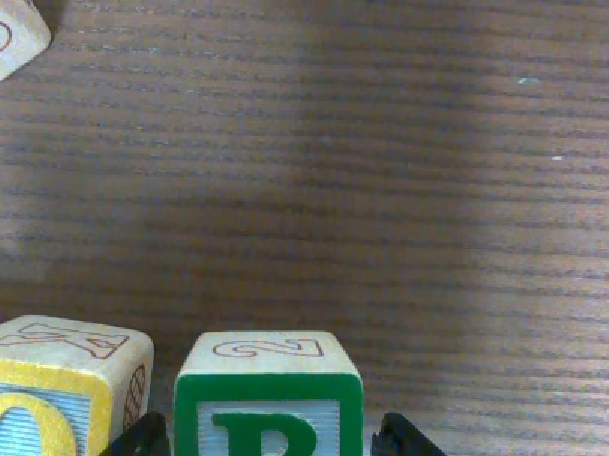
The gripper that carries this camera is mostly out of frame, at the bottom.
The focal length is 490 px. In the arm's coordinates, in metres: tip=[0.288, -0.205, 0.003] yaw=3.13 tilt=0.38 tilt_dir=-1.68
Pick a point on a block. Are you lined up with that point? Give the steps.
Block: at (269, 392)
Where the gripper would land: (262, 442)
Gap right in the picture ≈ 0.000 m
Gap up in the picture ≈ 0.016 m
Picture right, in the arm's axes = (cos(yaw), sin(yaw)) = (cos(3.13), sin(3.13)) = (-1.000, 0.012)
Picture up, in the arm's axes = (-sin(yaw), cos(yaw)) = (-0.012, -1.000)
Move = gap right × picture right + gap up × picture up = 0.000 × (-1.000, 0.012) + 0.016 × (-0.012, -1.000) = (0.000, -0.016) m
Goal = tip + move = (0.288, -0.205) + (0.000, -0.016) = (0.288, -0.221) m
Length of the move = √(0.000² + (-0.016)²) = 0.016 m
Lined up (within 0.02 m)? 0.016 < 0.02, so yes
